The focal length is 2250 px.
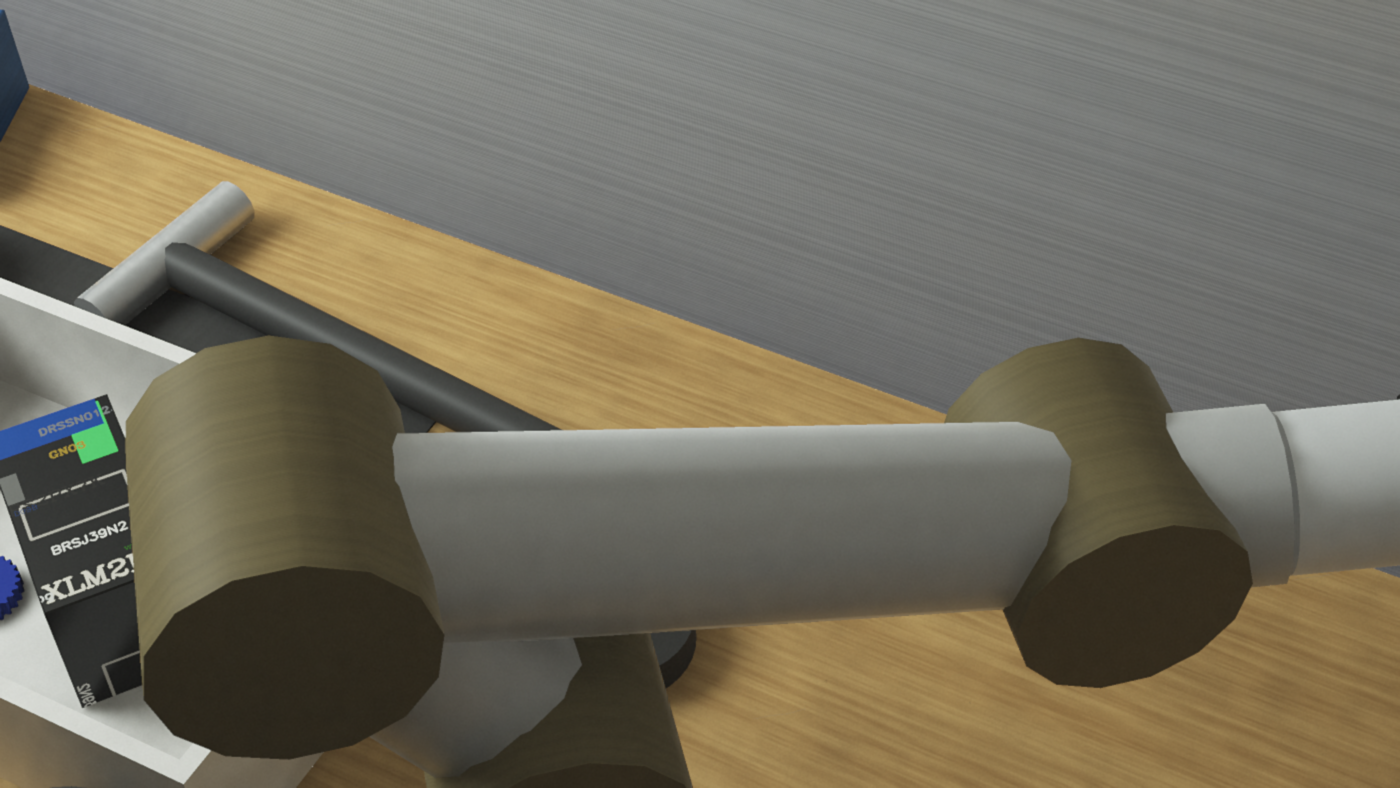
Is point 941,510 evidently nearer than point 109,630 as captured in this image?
Yes

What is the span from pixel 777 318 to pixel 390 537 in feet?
3.115

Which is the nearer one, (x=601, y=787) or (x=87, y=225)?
(x=601, y=787)

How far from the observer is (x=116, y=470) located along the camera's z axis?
1.027 meters

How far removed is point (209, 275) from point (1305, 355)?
66.3 cm

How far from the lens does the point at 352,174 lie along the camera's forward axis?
5.773ft

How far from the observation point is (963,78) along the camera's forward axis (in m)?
1.378

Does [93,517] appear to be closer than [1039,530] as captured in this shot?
No

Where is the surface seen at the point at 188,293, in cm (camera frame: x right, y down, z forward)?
(-27.2, -5.3, 119.8)

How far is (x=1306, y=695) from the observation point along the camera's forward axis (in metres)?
1.000

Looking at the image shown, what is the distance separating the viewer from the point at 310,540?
662mm

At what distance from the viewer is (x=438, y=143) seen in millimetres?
1680

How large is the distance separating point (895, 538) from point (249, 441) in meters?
0.230

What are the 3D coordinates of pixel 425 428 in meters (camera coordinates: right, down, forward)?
(-0.138, 0.017, 1.136)

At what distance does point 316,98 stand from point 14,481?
743mm

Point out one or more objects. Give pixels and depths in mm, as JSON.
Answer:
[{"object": "box", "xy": [78, 540], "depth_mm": 999}]

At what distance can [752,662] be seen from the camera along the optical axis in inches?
40.42

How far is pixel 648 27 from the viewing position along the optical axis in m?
1.487
